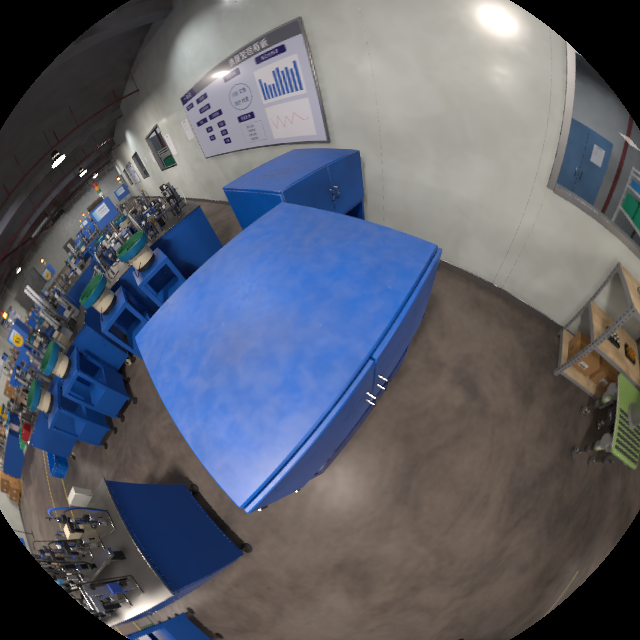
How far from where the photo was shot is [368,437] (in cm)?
124.2

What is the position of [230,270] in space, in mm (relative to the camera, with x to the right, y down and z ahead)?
(-300, -166, 699)

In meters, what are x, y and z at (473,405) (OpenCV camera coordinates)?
(1.029, 0.573, 1.182)

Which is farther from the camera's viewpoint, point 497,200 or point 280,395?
point 497,200

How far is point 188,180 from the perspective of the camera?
149.09 inches

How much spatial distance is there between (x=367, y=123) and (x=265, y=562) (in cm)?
319.3

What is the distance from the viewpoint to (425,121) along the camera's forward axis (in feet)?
3.12

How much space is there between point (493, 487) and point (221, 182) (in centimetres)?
499.8

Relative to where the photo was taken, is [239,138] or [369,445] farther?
[239,138]

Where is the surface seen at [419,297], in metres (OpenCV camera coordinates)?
(0.269, -0.061, 0.565)

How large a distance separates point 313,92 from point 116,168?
19.23 meters

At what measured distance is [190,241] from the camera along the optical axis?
2.00 meters

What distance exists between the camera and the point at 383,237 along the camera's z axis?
0.65m

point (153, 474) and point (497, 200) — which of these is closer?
point (497, 200)

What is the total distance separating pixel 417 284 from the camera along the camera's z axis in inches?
21.50

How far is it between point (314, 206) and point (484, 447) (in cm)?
194.7

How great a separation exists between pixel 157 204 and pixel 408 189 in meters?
2.43

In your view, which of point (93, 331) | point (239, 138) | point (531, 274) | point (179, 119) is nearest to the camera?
point (531, 274)

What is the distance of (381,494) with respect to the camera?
3.352 feet

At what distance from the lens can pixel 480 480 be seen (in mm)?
897

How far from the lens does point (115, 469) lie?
1244 mm

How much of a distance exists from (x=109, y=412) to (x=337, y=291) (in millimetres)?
2514

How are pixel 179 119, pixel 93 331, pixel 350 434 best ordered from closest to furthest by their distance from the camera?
pixel 350 434, pixel 93 331, pixel 179 119
